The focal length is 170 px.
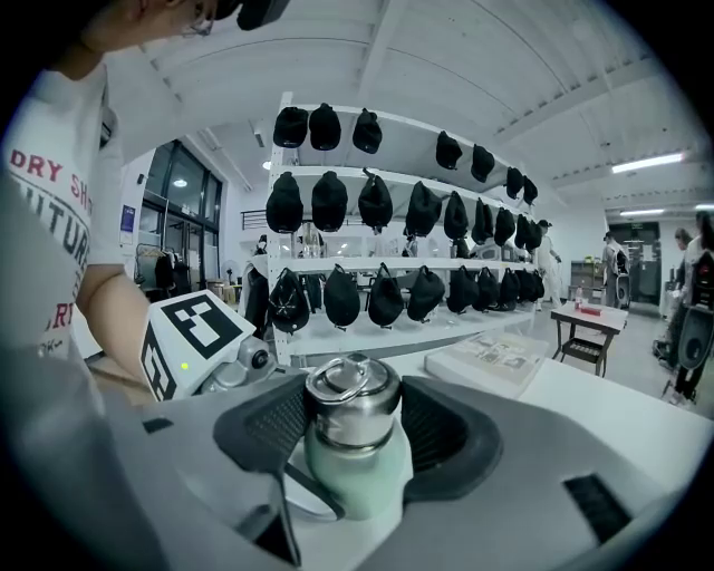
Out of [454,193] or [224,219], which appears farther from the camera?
[224,219]

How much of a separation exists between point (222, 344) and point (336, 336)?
2.313 ft

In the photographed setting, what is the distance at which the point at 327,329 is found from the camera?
86.1 cm

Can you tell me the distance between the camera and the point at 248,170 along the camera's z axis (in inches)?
166.24

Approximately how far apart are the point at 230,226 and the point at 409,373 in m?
6.755

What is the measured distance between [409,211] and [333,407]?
0.810m

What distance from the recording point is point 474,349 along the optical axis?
300 millimetres

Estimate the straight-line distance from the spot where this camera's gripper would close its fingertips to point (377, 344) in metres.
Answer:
0.707

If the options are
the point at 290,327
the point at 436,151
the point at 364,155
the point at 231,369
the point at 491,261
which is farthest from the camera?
the point at 364,155

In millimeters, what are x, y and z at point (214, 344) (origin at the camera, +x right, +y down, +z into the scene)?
(-101, 37, 96)

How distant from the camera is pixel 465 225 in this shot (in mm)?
754

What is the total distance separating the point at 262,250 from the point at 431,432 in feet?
11.574

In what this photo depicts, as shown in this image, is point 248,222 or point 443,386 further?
point 248,222

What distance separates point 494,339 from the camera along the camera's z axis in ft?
1.075

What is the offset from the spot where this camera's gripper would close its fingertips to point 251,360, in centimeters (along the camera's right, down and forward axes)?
(-7.7, 0.2, 1.0)

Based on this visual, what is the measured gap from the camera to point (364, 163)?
1.140m

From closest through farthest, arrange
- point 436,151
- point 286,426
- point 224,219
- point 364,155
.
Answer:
point 286,426
point 436,151
point 364,155
point 224,219

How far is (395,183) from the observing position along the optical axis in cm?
72.7

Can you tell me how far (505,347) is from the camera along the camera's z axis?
0.283 m

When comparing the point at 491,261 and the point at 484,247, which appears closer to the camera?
the point at 491,261

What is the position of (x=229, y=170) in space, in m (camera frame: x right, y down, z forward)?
(-4.048, -3.856, 3.912)

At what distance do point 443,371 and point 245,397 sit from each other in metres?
0.302

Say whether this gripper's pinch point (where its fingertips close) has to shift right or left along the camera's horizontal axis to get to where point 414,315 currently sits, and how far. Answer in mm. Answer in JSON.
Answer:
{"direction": "right", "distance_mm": 282}

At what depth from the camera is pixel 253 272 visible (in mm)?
813

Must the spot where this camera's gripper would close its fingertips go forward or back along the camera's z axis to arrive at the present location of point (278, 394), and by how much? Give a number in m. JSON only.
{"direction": "back", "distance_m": 0.031}

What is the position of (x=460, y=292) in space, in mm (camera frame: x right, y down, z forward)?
(521, 7, 776)

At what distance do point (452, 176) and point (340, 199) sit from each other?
4.294 ft
